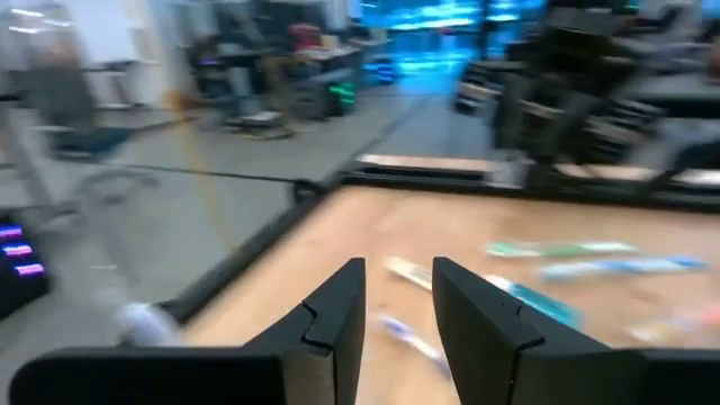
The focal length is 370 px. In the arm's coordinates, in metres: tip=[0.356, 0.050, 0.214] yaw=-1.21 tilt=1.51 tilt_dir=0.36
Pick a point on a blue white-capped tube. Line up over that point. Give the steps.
Blue white-capped tube: pixel (401, 331)
Going straight down, the gripper lands: below the picture
Offset right in the picture ≈ 0.012 m
Offset up in the picture ≈ 0.199 m
Picture right, in the arm's axes = (cos(yaw), sin(yaw)) = (cos(-1.21), sin(-1.21)) = (0.353, -0.936)
Picture up, in the arm's axes = (-sin(yaw), cos(yaw)) = (0.936, 0.353)
Move = offset right · picture right + offset up · picture up = 0.012 · (0.353, -0.936) + 0.199 · (0.936, 0.353) = (0.191, 0.059) m
New position = tip + move = (0.356, 0.050) + (0.191, 0.059) = (0.547, 0.109) m
Length of the move = √(0.191² + 0.059²) = 0.200 m
Lined up before moving (within 0.02 m)? 0.200 ≥ 0.02, so no
